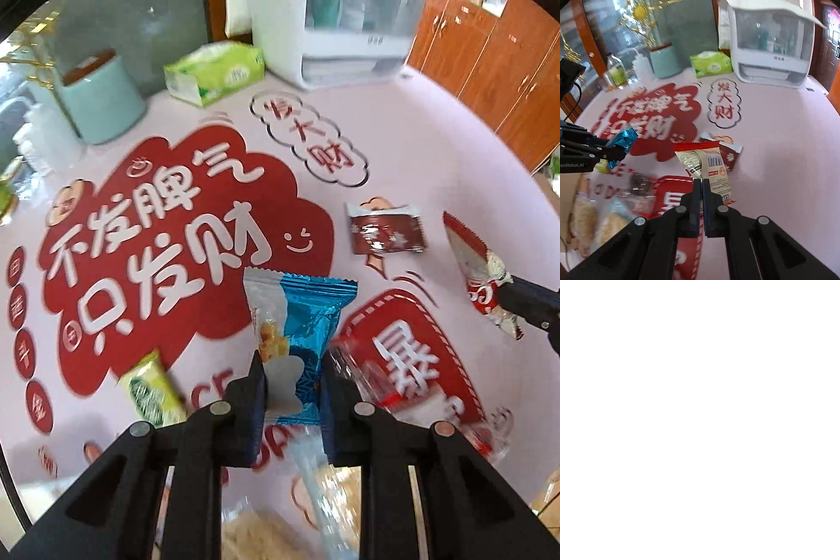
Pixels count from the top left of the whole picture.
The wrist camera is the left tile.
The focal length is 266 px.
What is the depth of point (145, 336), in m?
0.208
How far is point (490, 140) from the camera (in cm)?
32.8
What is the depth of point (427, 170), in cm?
28.0
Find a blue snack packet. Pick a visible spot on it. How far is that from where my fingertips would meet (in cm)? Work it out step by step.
Where the fingertips would meet: pixel (286, 361), depth ≈ 13.1 cm
Blue snack packet: pixel (301, 331), depth ≈ 11.6 cm
Forward = object depth - fingertip depth = 11.6 - 13.1 = -1.5 cm
Right of the fingertips ≈ 0.7 cm
Down from the fingertips ≈ -1.8 cm
Straight-line distance = √(forward² + right² + down²) = √((-1.5)² + 0.7² + (-1.8)²) = 2.4 cm
